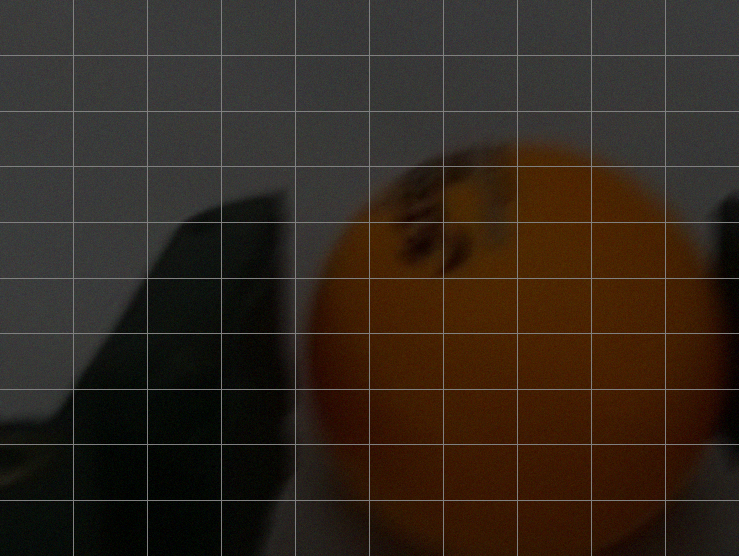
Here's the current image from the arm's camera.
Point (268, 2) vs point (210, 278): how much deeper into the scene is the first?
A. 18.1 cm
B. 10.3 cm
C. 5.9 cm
C

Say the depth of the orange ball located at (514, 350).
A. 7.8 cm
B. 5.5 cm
A

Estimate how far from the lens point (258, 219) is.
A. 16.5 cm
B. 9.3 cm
B

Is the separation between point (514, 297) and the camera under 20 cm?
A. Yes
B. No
A

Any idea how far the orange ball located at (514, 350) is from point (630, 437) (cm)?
1.1 cm

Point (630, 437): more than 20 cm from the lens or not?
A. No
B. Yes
A

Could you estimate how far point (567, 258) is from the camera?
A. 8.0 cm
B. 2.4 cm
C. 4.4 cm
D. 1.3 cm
A

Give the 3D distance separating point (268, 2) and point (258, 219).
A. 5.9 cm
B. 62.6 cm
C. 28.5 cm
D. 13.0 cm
A

